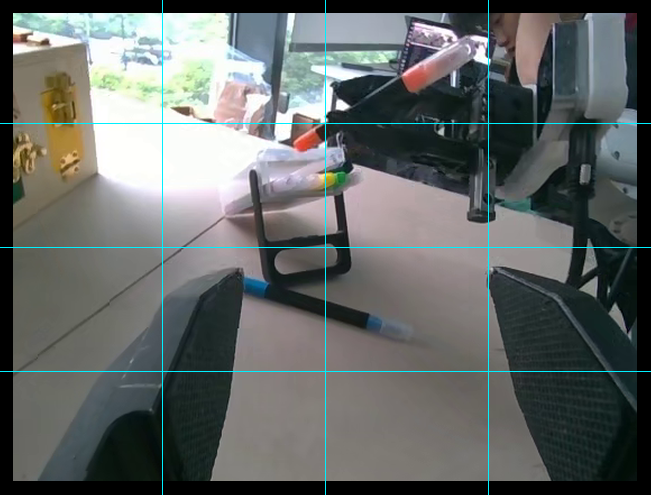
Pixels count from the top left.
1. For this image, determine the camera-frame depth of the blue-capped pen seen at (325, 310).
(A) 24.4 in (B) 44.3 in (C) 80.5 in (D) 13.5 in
D
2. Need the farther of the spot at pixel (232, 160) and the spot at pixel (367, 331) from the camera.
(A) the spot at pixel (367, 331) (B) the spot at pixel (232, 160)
B
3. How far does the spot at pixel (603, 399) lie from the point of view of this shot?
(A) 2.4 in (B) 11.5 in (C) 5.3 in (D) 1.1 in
A
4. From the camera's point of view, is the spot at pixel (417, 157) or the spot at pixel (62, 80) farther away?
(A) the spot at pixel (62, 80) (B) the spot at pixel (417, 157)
A
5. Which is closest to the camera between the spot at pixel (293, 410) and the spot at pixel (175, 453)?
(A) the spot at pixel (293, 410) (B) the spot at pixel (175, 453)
B
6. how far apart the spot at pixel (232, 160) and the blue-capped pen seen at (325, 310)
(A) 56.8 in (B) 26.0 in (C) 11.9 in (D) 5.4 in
C
